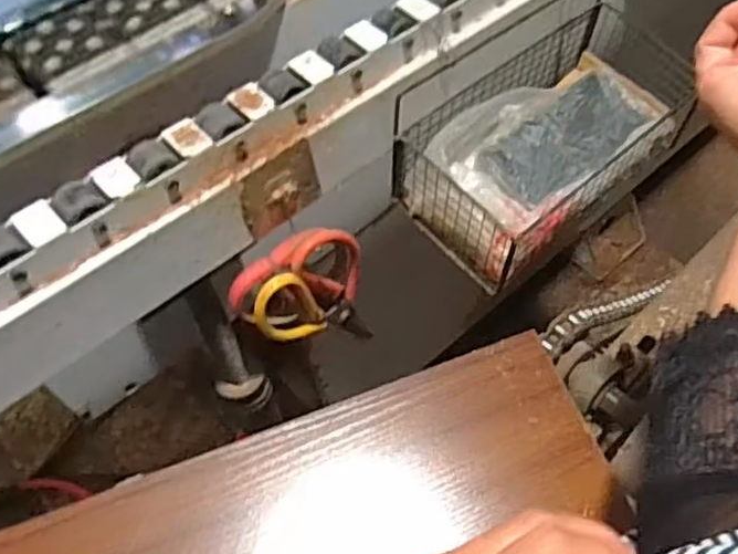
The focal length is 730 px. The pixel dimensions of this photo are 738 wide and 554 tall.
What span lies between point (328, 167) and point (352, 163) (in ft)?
0.07

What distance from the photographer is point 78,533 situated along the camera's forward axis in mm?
435

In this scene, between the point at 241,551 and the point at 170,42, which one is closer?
the point at 241,551

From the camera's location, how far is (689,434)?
272 millimetres

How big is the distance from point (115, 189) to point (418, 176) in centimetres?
23.5

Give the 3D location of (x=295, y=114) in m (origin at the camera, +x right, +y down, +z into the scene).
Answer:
(-0.047, -0.111, 0.515)

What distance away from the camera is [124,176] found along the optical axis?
1.556 feet

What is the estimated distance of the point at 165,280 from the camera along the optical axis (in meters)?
0.53

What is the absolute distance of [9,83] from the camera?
1.734 ft

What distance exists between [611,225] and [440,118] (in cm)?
98.6

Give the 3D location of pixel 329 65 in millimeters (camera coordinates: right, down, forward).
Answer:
(-25, -147, 522)

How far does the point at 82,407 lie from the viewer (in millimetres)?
712

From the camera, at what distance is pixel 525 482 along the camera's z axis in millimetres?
447

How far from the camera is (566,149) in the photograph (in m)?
0.65

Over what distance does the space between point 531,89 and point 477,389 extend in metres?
0.34

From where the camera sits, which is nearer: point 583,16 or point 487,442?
point 487,442

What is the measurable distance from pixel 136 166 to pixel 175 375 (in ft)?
3.28

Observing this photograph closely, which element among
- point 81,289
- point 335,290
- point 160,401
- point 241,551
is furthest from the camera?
point 160,401

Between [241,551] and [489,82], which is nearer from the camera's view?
[241,551]

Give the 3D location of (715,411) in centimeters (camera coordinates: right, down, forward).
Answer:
(13.6, 5.3, 26.8)

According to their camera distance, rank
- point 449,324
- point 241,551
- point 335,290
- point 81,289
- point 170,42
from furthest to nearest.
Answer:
point 449,324 → point 335,290 → point 170,42 → point 81,289 → point 241,551

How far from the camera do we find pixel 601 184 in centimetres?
60.8

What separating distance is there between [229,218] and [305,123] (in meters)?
0.09
